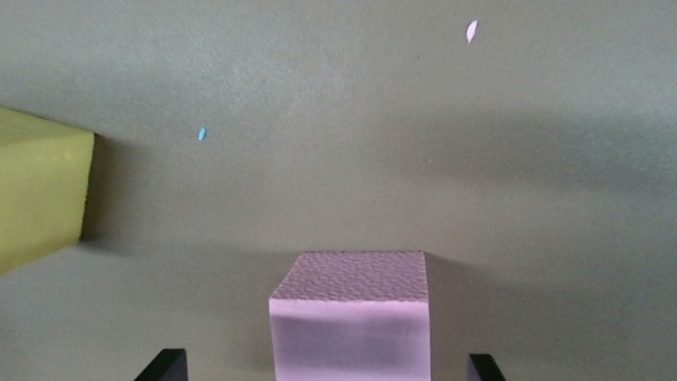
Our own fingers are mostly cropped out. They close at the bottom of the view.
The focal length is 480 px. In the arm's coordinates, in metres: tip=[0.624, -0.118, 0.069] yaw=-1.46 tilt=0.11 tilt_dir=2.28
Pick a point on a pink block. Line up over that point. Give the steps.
Pink block: pixel (349, 311)
Where the gripper would land: (334, 356)
Offset right in the image ≈ 0.006 m
Offset up in the image ≈ 0.017 m
Image right, in the arm's axes = (cos(yaw), sin(yaw)) = (cos(-1.46), sin(-1.46)) = (0.111, -0.994)
Image up, in the arm's axes = (-sin(yaw), cos(yaw)) = (0.994, 0.111)
Move = offset right × image right + offset up × image up = 0.006 × (0.111, -0.994) + 0.017 × (0.994, 0.111) = (0.018, -0.004) m
Target = tip + move = (0.624, -0.118) + (0.018, -0.004) = (0.642, -0.122) m
Distance to move = √(0.018² + (-0.004)²) = 0.018 m
Lined up already (within 0.02 m)? 0.018 < 0.02, so yes
